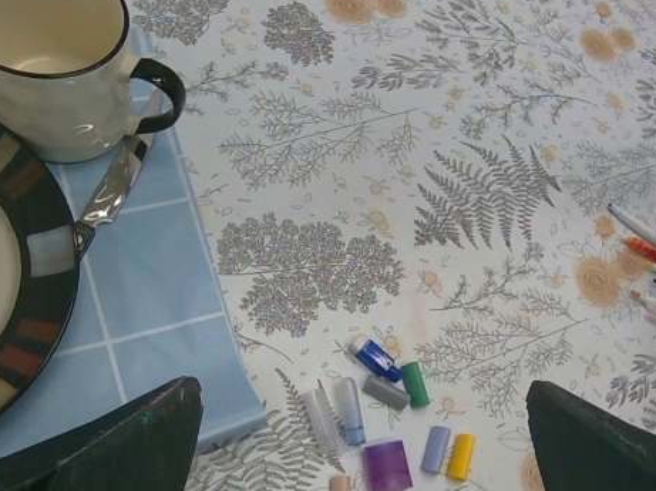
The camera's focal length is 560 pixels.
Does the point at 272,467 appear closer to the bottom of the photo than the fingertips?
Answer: Yes.
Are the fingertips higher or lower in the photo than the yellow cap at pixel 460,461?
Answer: Higher.
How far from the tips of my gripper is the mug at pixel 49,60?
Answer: 33.6 cm.
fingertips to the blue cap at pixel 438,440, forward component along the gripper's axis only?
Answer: 9.6 cm.
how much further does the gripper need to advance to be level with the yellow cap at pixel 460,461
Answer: 8.5 cm.
